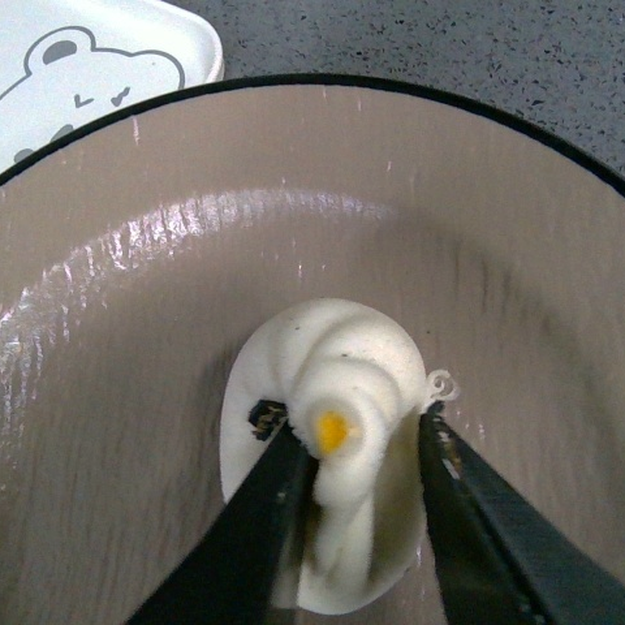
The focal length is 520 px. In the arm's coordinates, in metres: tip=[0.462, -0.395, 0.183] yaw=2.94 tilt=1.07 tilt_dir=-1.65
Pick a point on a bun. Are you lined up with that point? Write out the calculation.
Bun: at (336, 389)
Spot straight below the gripper: (354, 429)
Gap right in the image ≈ -0.001 m
Gap up in the image ≈ -0.001 m
Image right, in the arm's axes = (cos(yaw), sin(yaw)) = (cos(2.94), sin(2.94)) = (-0.980, 0.200)
Image up, in the arm's axes = (-sin(yaw), cos(yaw)) = (-0.200, -0.980)
Move = gap right · image right + gap up · image up = -0.001 · (-0.980, 0.200) + (-0.001) · (-0.200, -0.980) = (0.001, 0.001) m
Goal = tip + move = (0.462, -0.395) + (0.001, 0.001) = (0.463, -0.394) m
Length of the move = √(0.001² + 0.001²) = 0.001 m
Lined up (within 0.02 m)? 0.001 < 0.02, so yes
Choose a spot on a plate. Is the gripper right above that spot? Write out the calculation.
Plate: at (90, 326)
Spot straight below the gripper: (354, 429)
Gap right in the image ≈ -0.075 m
Gap up in the image ≈ 0.039 m
Image right, in the arm's axes = (cos(yaw), sin(yaw)) = (cos(2.94), sin(2.94)) = (-0.980, 0.200)
Image up, in the arm's axes = (-sin(yaw), cos(yaw)) = (-0.200, -0.980)
Move = gap right · image right + gap up · image up = -0.075 · (-0.980, 0.200) + 0.039 · (-0.200, -0.980) = (0.066, -0.053) m
Goal = tip + move = (0.462, -0.395) + (0.066, -0.053) = (0.528, -0.448) m
Length of the move = √(0.066² + (-0.053)²) = 0.085 m
Lined up (within 0.02 m)? 0.085 ≥ 0.02, so no
